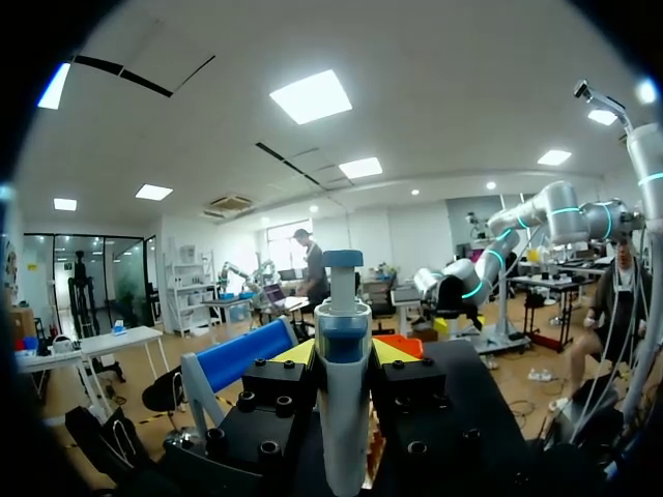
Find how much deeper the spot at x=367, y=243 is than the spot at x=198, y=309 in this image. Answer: 1.53 m
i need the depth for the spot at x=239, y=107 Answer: 1.51 m
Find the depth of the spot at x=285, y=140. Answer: 2.27 m
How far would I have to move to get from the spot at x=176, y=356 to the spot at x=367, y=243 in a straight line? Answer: 4.75 m
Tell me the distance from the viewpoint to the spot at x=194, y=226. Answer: 4.33 m
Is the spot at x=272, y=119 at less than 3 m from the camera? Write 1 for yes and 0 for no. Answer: 1
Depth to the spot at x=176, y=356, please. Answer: 2.34 m
